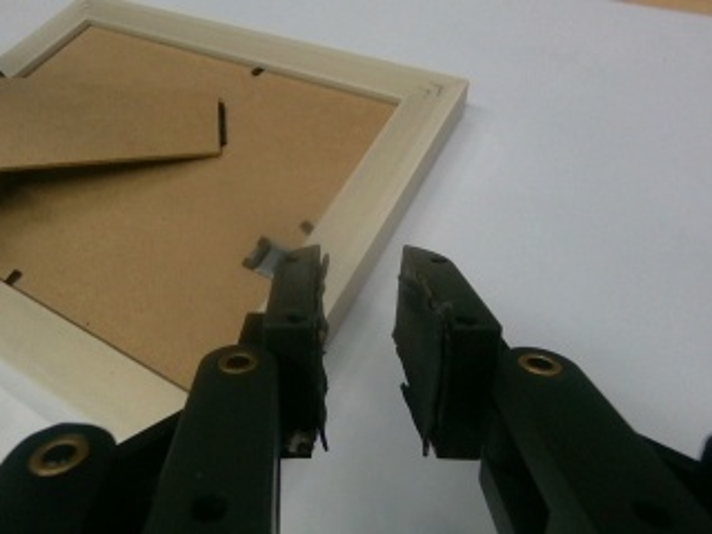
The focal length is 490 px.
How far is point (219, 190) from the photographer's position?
201 mm

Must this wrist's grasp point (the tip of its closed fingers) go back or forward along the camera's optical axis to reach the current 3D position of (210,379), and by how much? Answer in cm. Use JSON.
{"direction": "back", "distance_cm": 4.7}

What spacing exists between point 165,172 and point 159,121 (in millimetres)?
25

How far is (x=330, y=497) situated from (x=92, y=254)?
0.13 m

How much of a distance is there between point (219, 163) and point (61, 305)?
0.285 ft

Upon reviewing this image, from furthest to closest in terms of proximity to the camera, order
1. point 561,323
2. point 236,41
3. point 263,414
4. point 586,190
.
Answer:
point 236,41 > point 586,190 > point 561,323 > point 263,414

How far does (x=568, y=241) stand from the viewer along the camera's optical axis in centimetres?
19.9

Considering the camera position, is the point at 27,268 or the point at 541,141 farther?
the point at 541,141

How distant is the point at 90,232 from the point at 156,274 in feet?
0.13

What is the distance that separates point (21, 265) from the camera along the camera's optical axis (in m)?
0.18

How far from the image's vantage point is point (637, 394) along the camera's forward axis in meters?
0.17

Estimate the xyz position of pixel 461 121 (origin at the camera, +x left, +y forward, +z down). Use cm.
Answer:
(-5.0, 23.9, -7.1)

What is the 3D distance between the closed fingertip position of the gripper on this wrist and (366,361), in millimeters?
67

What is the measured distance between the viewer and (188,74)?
0.814ft

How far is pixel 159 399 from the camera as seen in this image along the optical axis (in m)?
0.15

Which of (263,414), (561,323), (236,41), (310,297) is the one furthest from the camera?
(236,41)

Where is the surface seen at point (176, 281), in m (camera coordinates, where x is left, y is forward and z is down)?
(0.068, 0.178, 0.005)

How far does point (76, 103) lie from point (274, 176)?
9.7 cm

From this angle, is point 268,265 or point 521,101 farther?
point 521,101

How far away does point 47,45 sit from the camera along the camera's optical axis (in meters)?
0.27

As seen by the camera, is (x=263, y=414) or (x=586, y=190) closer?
(x=263, y=414)

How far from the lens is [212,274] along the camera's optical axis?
0.18 meters

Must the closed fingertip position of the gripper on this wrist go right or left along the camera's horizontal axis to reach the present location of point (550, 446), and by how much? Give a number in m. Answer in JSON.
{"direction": "right", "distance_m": 0.024}

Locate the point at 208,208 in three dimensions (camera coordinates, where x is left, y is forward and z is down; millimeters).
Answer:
(62, 196, -24)

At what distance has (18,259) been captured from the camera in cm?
18.5

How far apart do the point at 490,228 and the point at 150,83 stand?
0.19 metres

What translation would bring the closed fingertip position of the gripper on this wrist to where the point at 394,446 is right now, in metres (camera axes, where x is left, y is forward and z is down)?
(-0.014, 0.045, 0.052)
